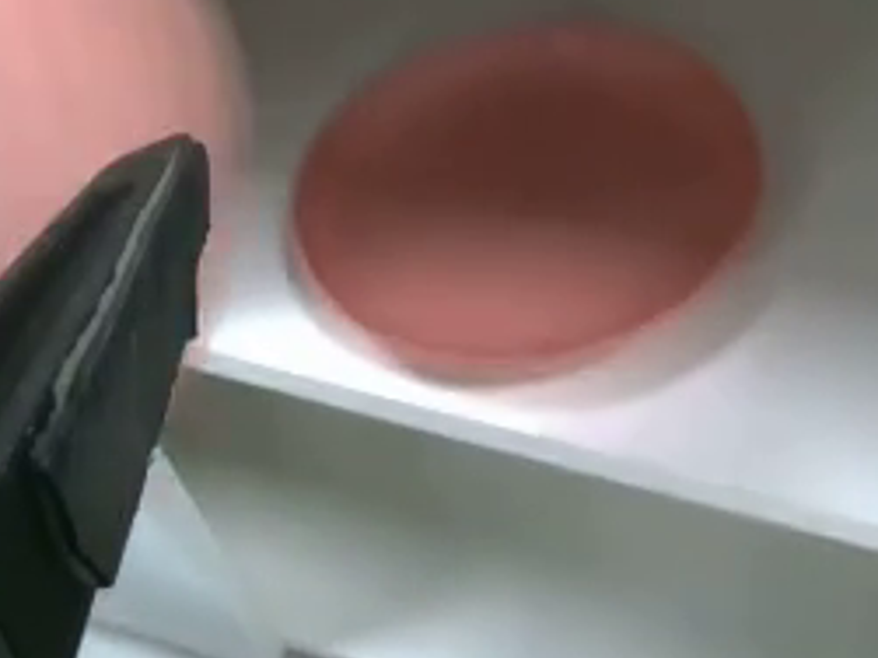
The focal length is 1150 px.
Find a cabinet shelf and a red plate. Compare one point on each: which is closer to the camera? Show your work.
Cabinet shelf: pixel (606, 439), depth ≈ 37.7 cm
Red plate: pixel (533, 194), depth ≈ 43.3 cm
Comparison: 37.7 < 43.3
Answer: cabinet shelf
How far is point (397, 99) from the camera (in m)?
0.465
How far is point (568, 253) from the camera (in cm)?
41.1
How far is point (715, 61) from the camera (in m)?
0.506
